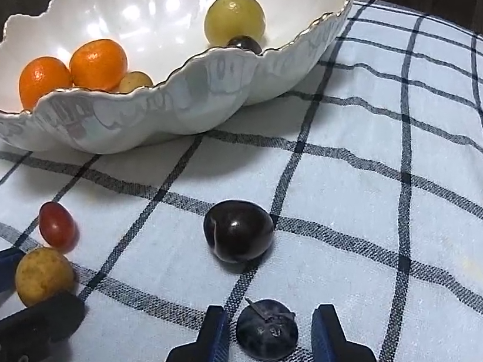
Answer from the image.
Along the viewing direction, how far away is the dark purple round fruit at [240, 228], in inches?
5.2 in from the camera.
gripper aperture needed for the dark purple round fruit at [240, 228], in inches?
roughly 1.1 in
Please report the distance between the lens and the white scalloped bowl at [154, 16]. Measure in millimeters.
Looks like 300 mm.
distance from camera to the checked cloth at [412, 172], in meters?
Estimated at 0.173 m.
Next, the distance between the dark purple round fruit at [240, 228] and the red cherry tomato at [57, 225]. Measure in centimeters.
roughly 8.9 cm
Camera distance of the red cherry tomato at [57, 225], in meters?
It's roughly 0.147 m from the lens.
